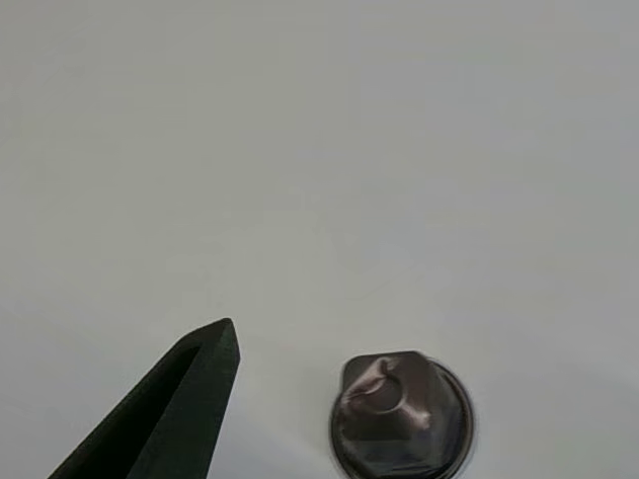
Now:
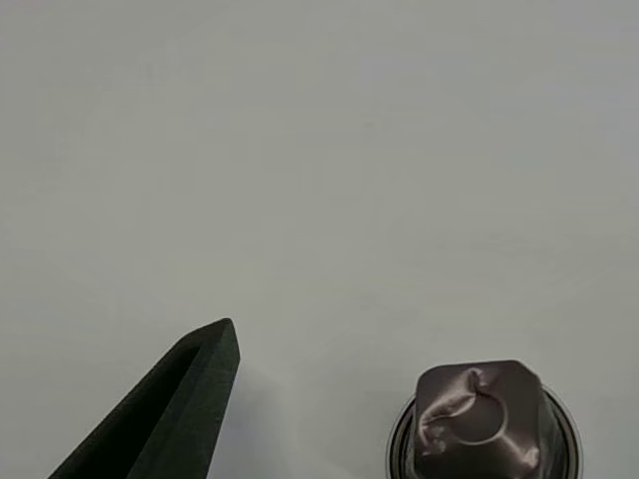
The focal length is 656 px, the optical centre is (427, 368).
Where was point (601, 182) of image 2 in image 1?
[503, 199]
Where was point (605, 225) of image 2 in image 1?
[504, 235]
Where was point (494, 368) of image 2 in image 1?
[398, 357]
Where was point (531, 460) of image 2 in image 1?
[423, 423]
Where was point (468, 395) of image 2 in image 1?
[379, 377]
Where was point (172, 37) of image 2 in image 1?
[143, 69]
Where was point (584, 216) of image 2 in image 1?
[488, 228]
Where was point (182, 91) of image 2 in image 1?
[153, 119]
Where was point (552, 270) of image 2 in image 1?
[460, 274]
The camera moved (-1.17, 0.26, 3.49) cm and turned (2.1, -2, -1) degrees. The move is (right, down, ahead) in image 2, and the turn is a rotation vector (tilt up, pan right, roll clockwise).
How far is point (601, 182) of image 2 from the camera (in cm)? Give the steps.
Match in image 1: (503, 199)
Lens distortion: small
Corrected for the turn = (503, 199) rotated by (-2.1, 2, 1) degrees = (528, 225)
Disparity in x = 528 − 601 = -73 px
Pixels from centre = 528 − 427 = 101 px
Depth = (focal length × move right − pixels from centre × move ahead) ÷ disparity = (656 × (-1.17) − 101 × 3.49) ÷ (-73) = (-767.52 − 352.49) ÷ (-73) = -1120.01 ÷ (-73) = 15.3 cm
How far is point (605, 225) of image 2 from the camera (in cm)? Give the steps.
Match in image 1: (504, 235)
Lens distortion: small
Corrected for the turn = (504, 235) rotated by (-2.1, 2, 1) degrees = (529, 261)
Disparity in x = 529 − 605 = -76 px
Pixels from centre = 529 − 427 = 102 px
Depth = (focal length × move right − pixels from centre × move ahead) ÷ disparity = (656 × (-1.17) − 102 × 3.49) ÷ (-76) = (-767.52 − 355.98) ÷ (-76) = -1123.5 ÷ (-76) = 14.8 cm
